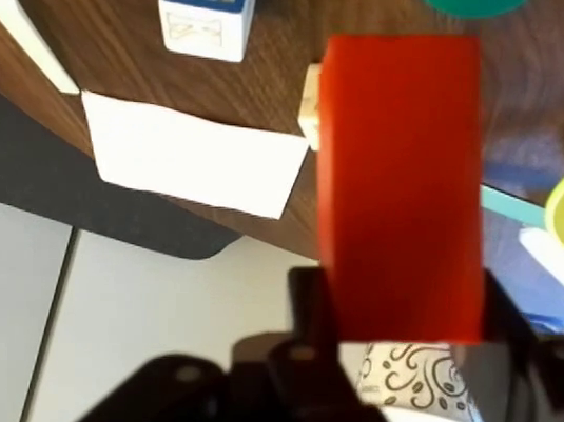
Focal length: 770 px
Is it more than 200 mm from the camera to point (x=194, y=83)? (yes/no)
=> yes
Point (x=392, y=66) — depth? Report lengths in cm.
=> Estimated at 15.6 cm.
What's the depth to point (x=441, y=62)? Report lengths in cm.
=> The depth is 15.6 cm.
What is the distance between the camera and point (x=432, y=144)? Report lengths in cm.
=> Approximately 15.4 cm.
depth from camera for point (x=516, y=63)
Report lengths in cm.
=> It's roughly 32.0 cm from the lens.
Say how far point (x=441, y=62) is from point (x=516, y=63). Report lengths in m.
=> Just about 0.178 m.
